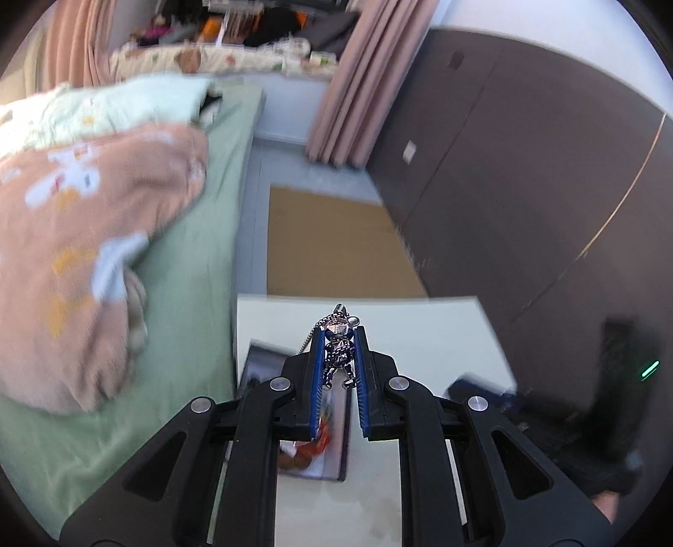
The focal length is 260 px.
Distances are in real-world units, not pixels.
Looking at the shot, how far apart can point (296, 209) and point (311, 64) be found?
94.8cm

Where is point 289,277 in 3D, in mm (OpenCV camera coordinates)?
(-176, 29, 959)

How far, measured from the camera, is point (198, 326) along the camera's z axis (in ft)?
0.912

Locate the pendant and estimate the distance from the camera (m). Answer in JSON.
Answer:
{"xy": [339, 350], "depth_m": 0.121}

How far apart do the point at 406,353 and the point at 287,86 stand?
1603mm

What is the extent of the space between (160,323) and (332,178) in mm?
1484

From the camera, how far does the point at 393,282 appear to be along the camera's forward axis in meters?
1.120

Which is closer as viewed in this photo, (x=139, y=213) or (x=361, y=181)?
(x=139, y=213)

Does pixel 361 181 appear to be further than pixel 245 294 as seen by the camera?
Yes

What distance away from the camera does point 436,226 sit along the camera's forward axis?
1103mm

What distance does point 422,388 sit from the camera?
0.075 meters

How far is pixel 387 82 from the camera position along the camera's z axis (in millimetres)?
1251

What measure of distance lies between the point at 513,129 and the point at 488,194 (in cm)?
28.7

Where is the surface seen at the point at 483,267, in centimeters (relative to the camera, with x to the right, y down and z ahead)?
(54.4, -0.7, 84.6)

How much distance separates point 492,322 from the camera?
781mm

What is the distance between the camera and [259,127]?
1457mm

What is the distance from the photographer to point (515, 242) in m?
0.717
